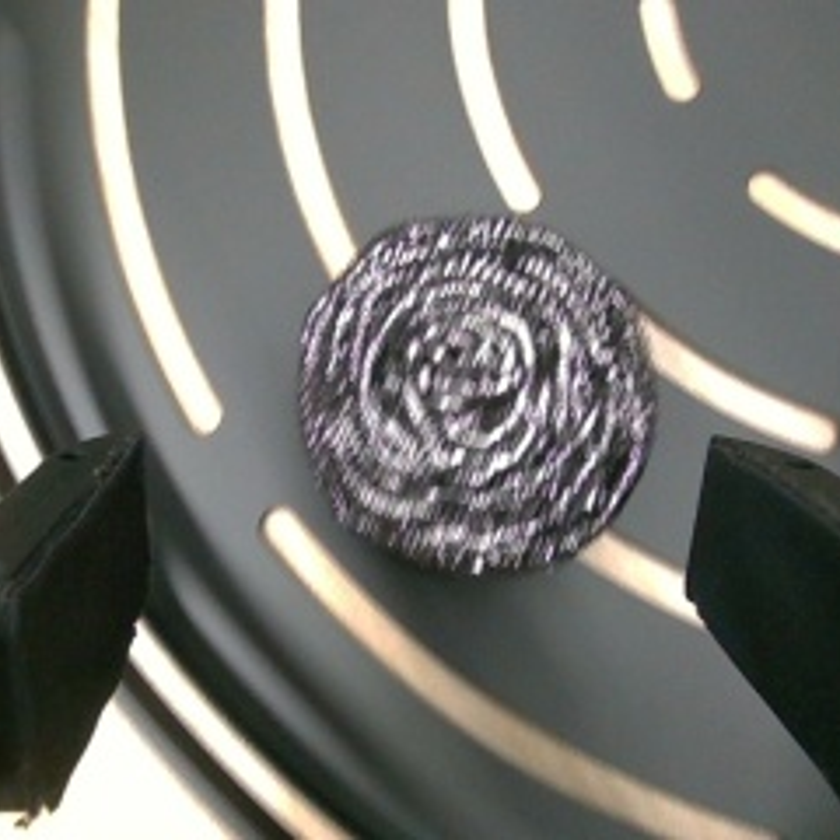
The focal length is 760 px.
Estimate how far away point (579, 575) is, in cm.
15.3
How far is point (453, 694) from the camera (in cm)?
15.1
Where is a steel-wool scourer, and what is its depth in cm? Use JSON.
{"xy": [481, 397], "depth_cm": 11.8}
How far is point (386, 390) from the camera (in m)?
0.120
